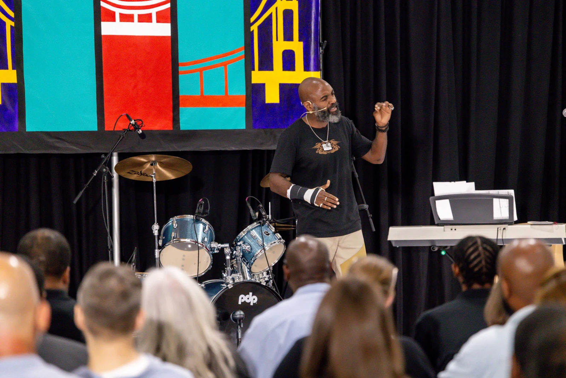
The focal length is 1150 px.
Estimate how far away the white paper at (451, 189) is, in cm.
851.6
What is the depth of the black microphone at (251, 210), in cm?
911.7
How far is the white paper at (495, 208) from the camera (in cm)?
800.8
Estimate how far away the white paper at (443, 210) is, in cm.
798.0
